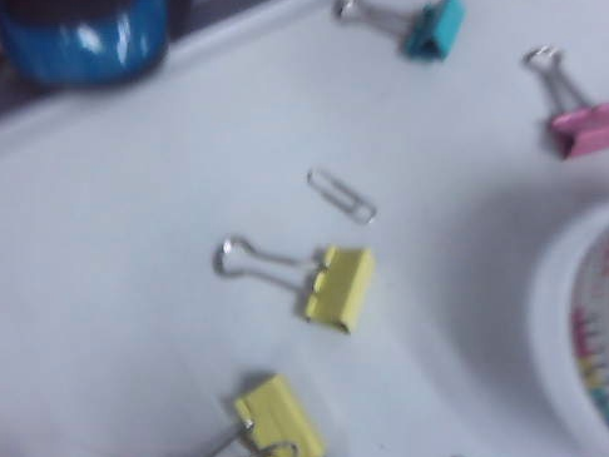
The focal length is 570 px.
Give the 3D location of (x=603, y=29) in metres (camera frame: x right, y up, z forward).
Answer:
(0.122, 0.081, 0.230)

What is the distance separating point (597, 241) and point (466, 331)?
49mm

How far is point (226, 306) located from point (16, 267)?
6.7 cm

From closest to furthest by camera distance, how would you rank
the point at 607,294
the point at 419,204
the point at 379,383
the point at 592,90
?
the point at 607,294 < the point at 379,383 < the point at 419,204 < the point at 592,90

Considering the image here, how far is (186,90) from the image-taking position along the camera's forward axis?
216 millimetres

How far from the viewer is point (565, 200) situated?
195mm

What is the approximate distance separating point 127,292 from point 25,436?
1.90 inches

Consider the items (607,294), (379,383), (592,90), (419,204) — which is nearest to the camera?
(607,294)

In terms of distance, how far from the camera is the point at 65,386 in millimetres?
169

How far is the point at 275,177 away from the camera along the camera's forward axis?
0.656ft

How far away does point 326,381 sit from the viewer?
169 mm

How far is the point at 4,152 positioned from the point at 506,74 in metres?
0.184

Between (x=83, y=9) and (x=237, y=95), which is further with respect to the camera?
(x=237, y=95)

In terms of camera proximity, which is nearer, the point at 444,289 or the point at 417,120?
the point at 444,289

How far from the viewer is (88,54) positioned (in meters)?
0.182

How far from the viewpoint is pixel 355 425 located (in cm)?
16.4

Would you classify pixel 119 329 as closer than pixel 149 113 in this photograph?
Yes

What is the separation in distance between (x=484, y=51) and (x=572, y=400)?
0.135m

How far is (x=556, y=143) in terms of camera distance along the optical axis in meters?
0.205

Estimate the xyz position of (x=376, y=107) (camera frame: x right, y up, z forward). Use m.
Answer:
(0.027, 0.045, 0.213)

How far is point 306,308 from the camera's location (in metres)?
0.179

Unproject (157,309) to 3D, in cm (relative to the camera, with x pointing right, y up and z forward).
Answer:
(-4.6, -2.5, 17.9)
